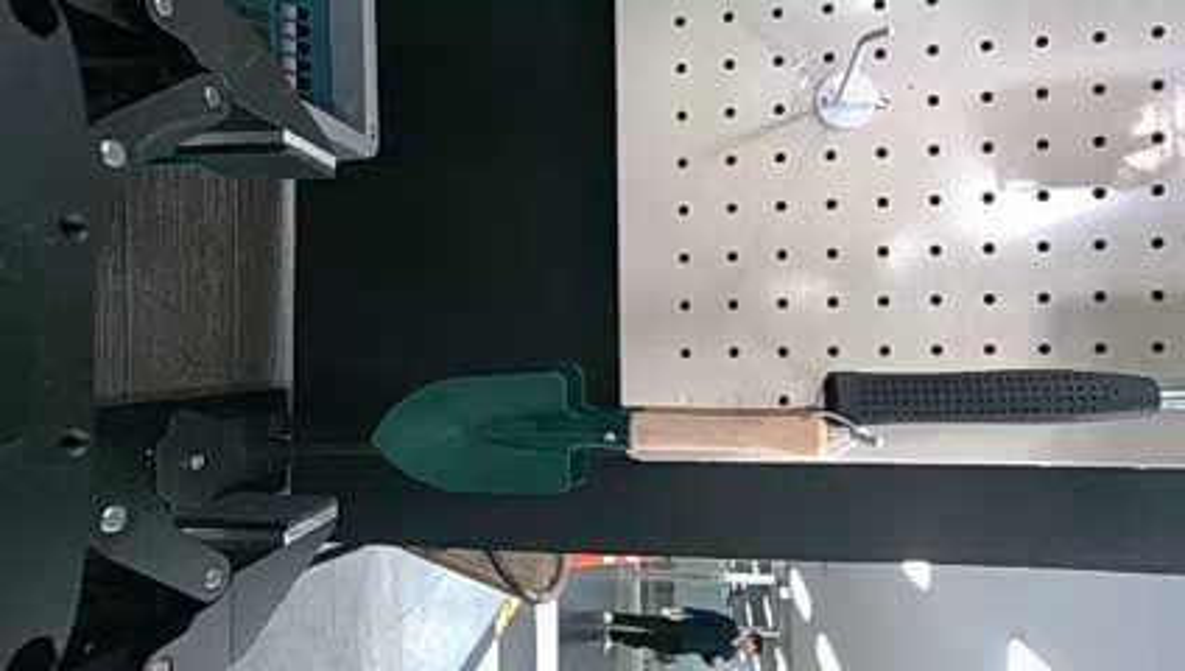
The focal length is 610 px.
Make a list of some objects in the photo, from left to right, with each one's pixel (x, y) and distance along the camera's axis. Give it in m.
teal plastic basket: [297, 32]; 0.316 m
green garden trowel: [526, 431]; 0.290 m
metal wall hook: [845, 99]; 0.357 m
black tool handle: [1015, 395]; 0.264 m
white pegboard: [1018, 199]; 0.348 m

